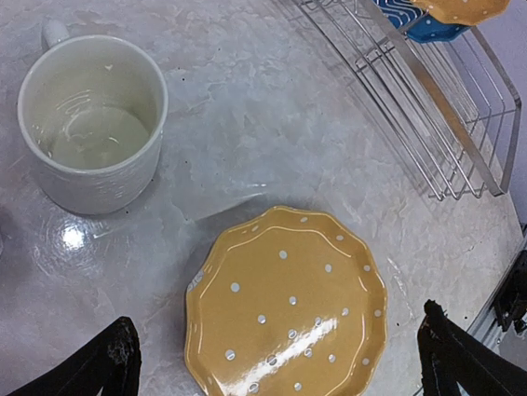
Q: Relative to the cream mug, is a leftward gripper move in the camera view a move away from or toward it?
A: toward
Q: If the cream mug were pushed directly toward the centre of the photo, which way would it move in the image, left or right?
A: right
